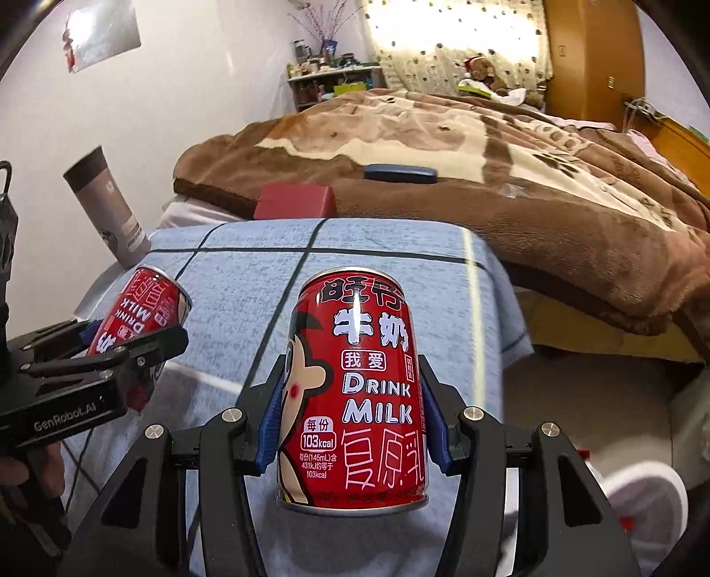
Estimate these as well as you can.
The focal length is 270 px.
distance camera the upright can seen at (355, 391)
[1] 53.0 cm [2] 27.4 cm [3] 14.1 cm [4] 7.3 cm
Answer: 4
Of the two, the point at (341, 492) and the point at (130, 425), which is closest to the camera?
[1] the point at (341, 492) [2] the point at (130, 425)
Answer: 1
The point at (188, 214) and the point at (180, 426): which is further from the camera?
[1] the point at (188, 214) [2] the point at (180, 426)
Answer: 1
Now determine: the point at (256, 166) or the point at (278, 312), which is farther from the camera?
[1] the point at (278, 312) [2] the point at (256, 166)
Answer: 2
Compute the norm of the vector from the upright can seen at (355, 391) to the point at (188, 214).
[1] 57.1 cm [2] 35.6 cm
Answer: 1
For this image, determine the depth of the point at (216, 163).
[1] 206.6 cm [2] 57.4 cm [3] 108.9 cm
Answer: 2
